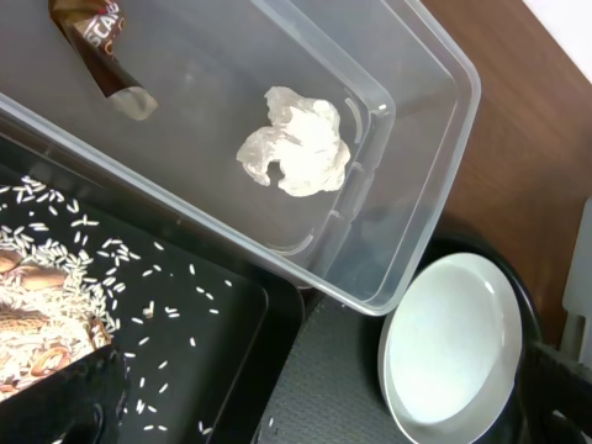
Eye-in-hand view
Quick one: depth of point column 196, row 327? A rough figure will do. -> ~0.28 metres
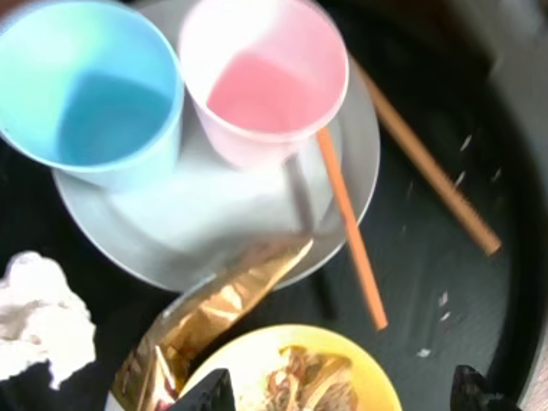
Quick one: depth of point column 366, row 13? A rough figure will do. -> ~0.33 metres
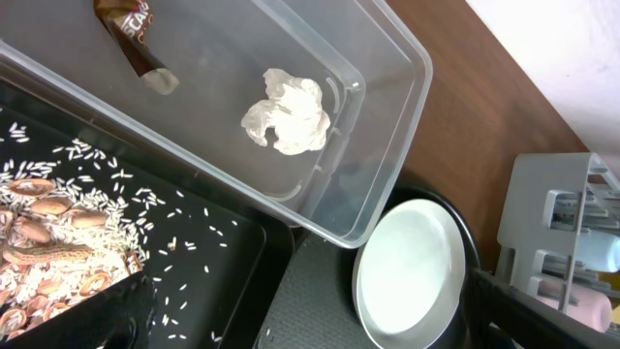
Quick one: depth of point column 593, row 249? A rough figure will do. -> ~0.49 metres
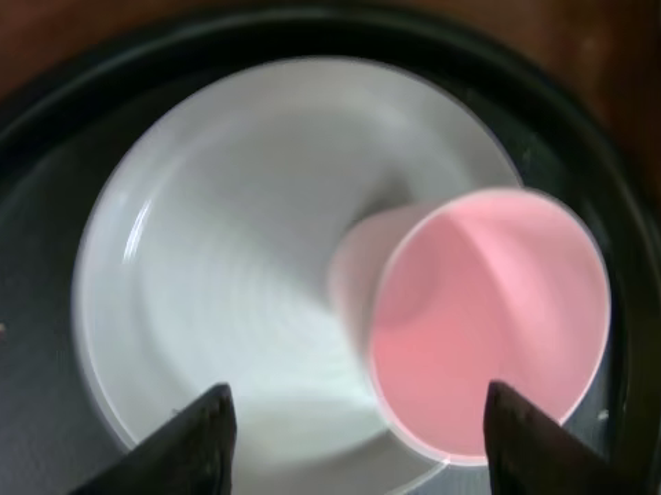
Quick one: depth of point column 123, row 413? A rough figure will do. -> ~0.18 metres
